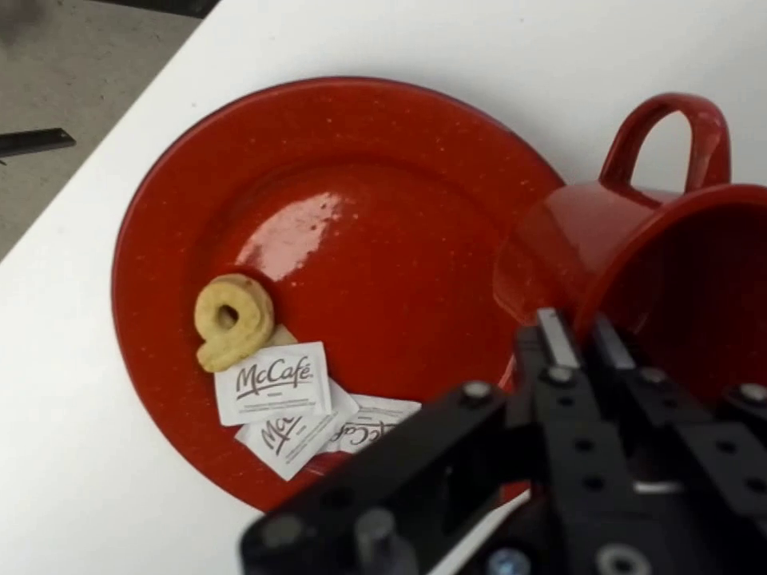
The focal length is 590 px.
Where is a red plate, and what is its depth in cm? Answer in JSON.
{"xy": [348, 188], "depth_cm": 30.0}
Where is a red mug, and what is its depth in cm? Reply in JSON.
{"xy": [706, 264], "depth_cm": 22.5}
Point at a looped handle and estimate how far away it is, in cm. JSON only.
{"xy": [710, 136], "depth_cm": 17.9}
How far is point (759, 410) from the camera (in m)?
0.12
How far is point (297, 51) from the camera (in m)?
0.28
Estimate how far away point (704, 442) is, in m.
0.10
